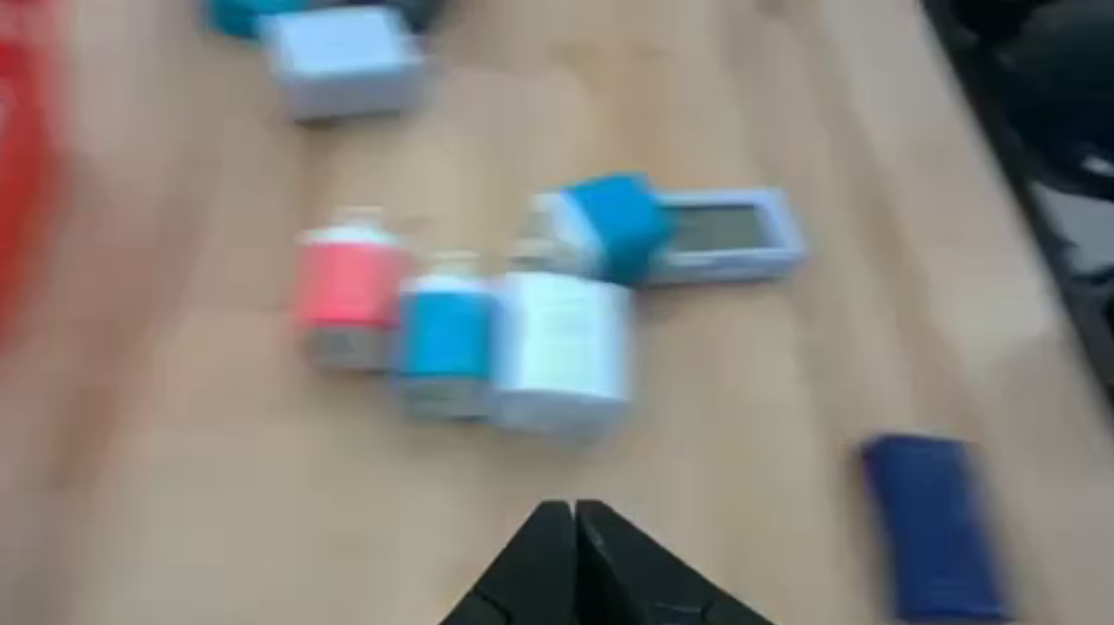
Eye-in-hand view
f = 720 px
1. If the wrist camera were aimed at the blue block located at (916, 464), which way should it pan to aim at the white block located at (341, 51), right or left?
Left
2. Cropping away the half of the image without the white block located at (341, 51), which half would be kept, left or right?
Left
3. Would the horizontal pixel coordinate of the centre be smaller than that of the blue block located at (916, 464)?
Yes
